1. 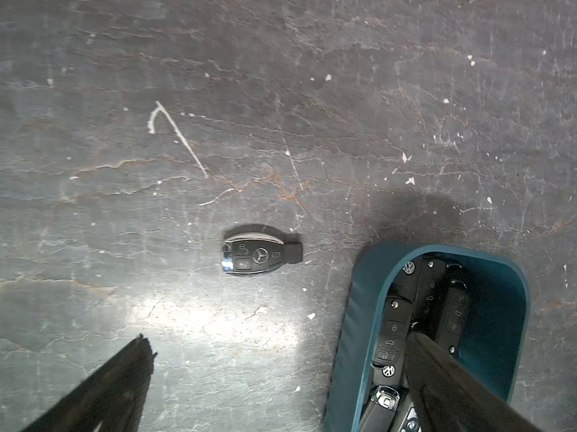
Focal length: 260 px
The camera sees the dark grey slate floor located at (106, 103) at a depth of 0.200 m.
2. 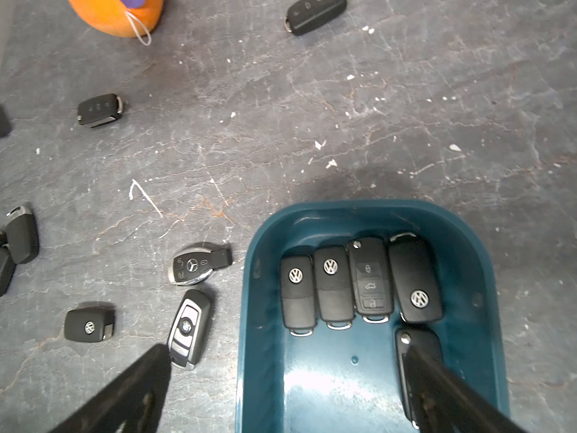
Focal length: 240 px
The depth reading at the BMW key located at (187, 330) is 0.247 m.
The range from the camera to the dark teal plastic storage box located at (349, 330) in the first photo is 0.255 m.
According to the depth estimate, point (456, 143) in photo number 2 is 0.221 m from the camera.
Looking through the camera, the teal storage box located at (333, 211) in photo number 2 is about 0.184 m away.
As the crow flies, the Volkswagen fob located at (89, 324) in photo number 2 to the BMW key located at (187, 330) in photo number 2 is 0.136 m.
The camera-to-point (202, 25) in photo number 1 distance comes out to 0.213 m.
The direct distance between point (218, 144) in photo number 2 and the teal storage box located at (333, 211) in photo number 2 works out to 0.176 m.
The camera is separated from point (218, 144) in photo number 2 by 0.290 m.
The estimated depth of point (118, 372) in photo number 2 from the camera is 0.284 m.
